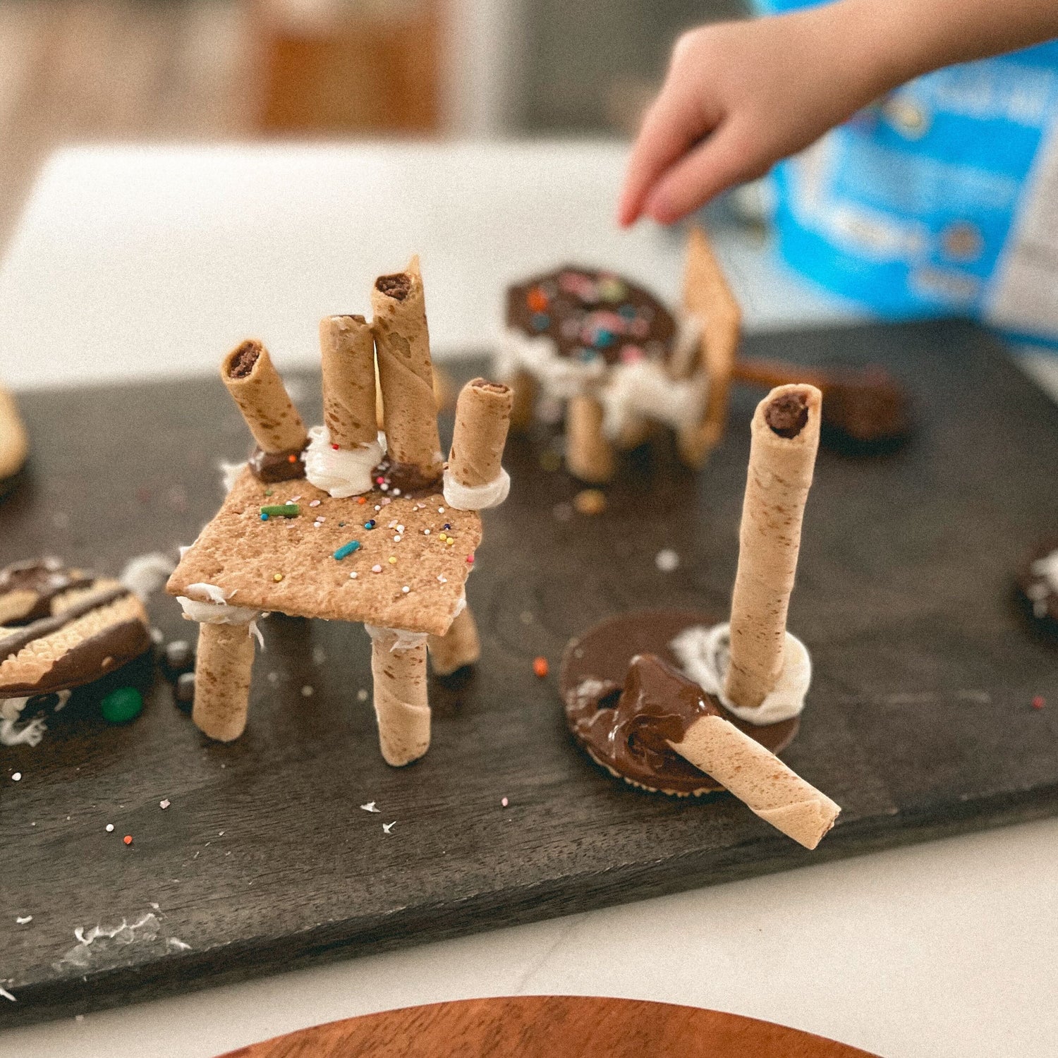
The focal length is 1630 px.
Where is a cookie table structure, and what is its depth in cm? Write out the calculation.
Position in the image: (349, 516)
Endpoints: (235, 736), (417, 262)
Span in pixels = sqrt((417 - 235)^2 + (736 - 262)^2) = 508 px
Real span: about 11.3 cm
Distance from the camera = focal length * real span / span in pixels = 1630 * 11.3 / 508 = 36.3 cm
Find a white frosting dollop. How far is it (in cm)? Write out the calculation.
Position in the image: (716, 660)
Endpoints: (670, 643), (804, 696)
Span in pixels = sqrt((804 - 670)^2 + (696 - 643)^2) = 144 px
Real span: about 3.5 cm
Distance from the camera = focal length * real span / span in pixels = 1630 * 3.5 / 144 = 39.6 cm
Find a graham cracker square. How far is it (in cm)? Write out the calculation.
Position in the image: (314, 567)
Endpoints: (192, 546), (471, 565)
Span in pixels = sqrt((471 - 192)^2 + (565 - 546)^2) = 280 px
Real span: about 6.1 cm
Distance from the camera = focal length * real span / span in pixels = 1630 * 6.1 / 280 = 35.5 cm
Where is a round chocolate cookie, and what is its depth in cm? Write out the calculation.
Position in the image: (607, 687)
Endpoints: (571, 640), (721, 786)
Span in pixels = sqrt((721 - 571)^2 + (786 - 640)^2) = 209 px
Real span: about 5.1 cm
Distance from the camera = focal length * real span / span in pixels = 1630 * 5.1 / 209 = 39.8 cm
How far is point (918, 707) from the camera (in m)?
0.41
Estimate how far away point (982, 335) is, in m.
0.57
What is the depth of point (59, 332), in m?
0.57
